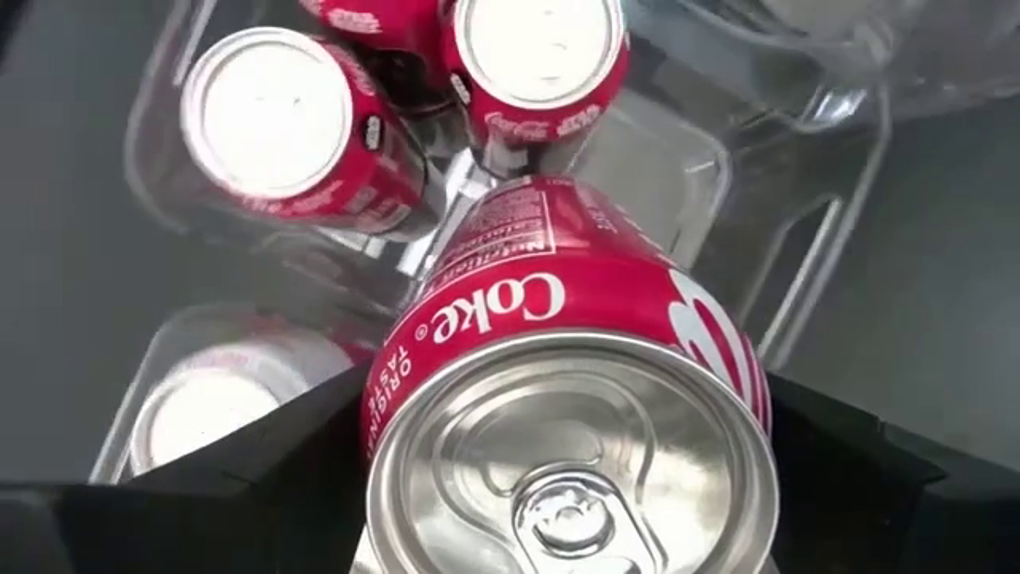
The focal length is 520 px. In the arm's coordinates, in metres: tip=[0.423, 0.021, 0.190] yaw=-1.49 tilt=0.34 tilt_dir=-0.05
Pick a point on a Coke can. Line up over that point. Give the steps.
Coke can: pixel (574, 401)
Spot straight below the gripper: (562, 382)
Offset right in the picture: about -0.003 m
Offset up in the picture: about 0.004 m
Picture right, in the arm's axes = (cos(yaw), sin(yaw)) = (cos(-1.49), sin(-1.49)) = (0.081, -0.997)
Picture up, in the arm's axes = (-sin(yaw), cos(yaw)) = (0.997, 0.081)
Move = offset right * picture right + offset up * picture up = -0.003 * (0.081, -0.997) + 0.004 * (0.997, 0.081) = (0.004, 0.003) m
New position = tip + move = (0.423, 0.021) + (0.004, 0.003) = (0.427, 0.024) m
Distance to move = sqrt(0.004^2 + 0.003^2) = 0.005 m
Already lined up (within 0.02 m)? 0.005 < 0.02, so yes
